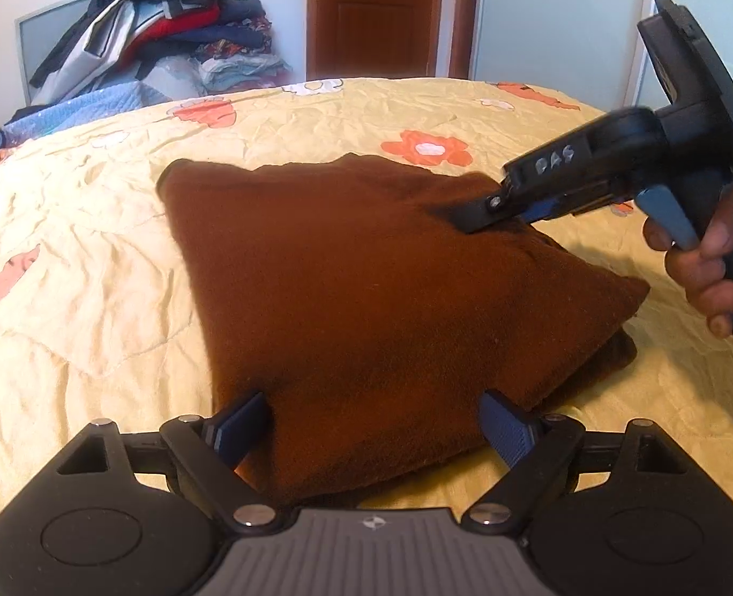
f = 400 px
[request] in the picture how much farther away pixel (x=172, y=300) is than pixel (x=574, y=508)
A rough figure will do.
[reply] 7 inches
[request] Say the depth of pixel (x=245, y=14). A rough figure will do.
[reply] 65 inches
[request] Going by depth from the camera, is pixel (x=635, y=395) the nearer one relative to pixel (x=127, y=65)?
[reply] Yep
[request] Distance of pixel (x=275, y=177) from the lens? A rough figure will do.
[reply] 11 inches
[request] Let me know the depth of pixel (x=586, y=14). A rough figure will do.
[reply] 32 inches
